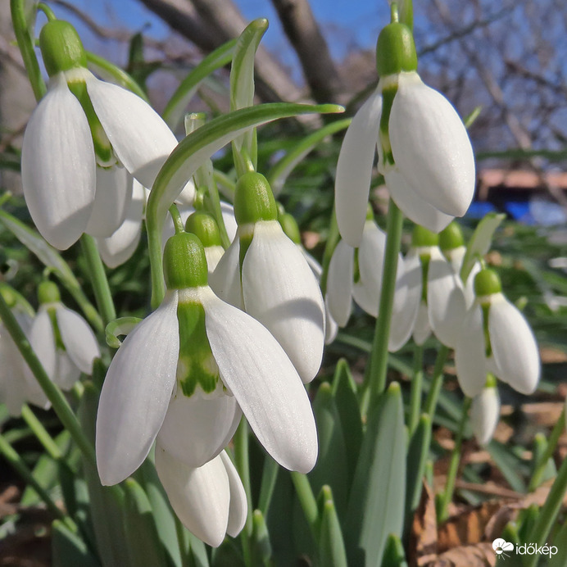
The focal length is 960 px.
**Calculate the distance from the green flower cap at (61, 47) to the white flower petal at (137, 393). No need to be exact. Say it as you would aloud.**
two inches

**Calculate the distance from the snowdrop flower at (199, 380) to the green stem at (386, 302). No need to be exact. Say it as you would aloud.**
two inches

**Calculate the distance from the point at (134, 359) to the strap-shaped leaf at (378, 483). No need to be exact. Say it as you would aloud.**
three inches

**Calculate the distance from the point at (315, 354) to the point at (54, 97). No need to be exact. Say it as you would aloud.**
two inches

